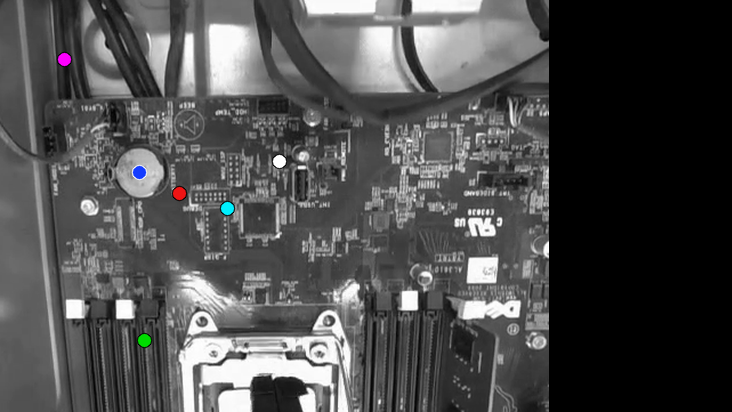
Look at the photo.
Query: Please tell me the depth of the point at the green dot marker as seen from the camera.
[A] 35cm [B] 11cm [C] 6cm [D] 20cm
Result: D
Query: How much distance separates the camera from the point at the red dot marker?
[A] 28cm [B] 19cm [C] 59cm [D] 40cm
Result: B
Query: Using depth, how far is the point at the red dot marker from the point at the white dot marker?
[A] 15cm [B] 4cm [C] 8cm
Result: B
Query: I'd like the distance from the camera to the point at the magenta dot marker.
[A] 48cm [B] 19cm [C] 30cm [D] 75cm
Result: B
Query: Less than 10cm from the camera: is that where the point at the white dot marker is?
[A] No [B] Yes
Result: A
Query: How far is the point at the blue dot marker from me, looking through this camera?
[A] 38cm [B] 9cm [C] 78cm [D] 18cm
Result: D
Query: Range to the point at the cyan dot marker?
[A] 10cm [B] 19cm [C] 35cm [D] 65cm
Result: B
